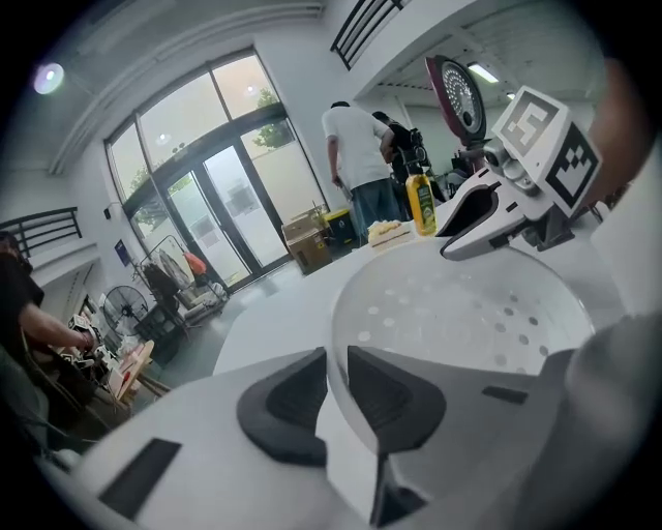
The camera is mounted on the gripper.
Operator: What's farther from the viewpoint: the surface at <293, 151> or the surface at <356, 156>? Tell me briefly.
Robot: Looks like the surface at <293, 151>.
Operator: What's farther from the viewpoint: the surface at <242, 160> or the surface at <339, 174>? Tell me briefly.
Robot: Looks like the surface at <242, 160>.
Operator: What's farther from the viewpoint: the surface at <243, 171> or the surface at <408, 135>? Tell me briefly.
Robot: Looks like the surface at <243, 171>.
